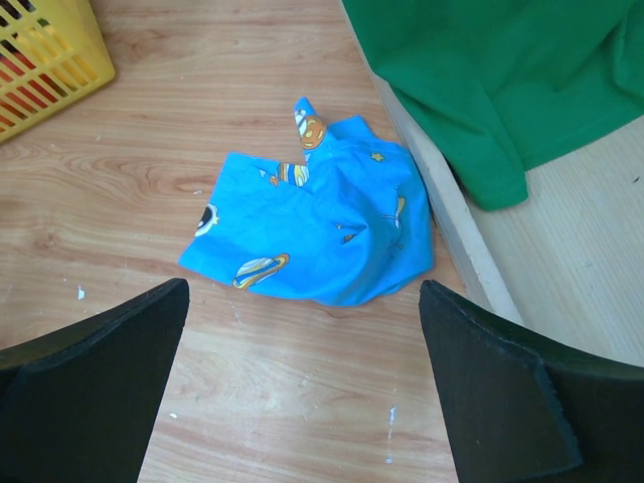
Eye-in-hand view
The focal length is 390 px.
Query: Estimate the camera's range to the point at [573, 359]. Tell me briefly.
Result: 3.0 inches.
Query: What's the distance to the blue printed cloth at [322, 231] from the camera position? Answer in a sentence.
Result: It's roughly 14.3 inches from the lens.
Query: The point at [199, 29] is how far from the camera? Answer in a sentence.
Result: Its depth is about 19.6 inches.
Query: Tell me which of the point at [239, 16] and the point at [363, 152] sits nearer to the lens. Answer in a sentence.
Result: That's the point at [363, 152].
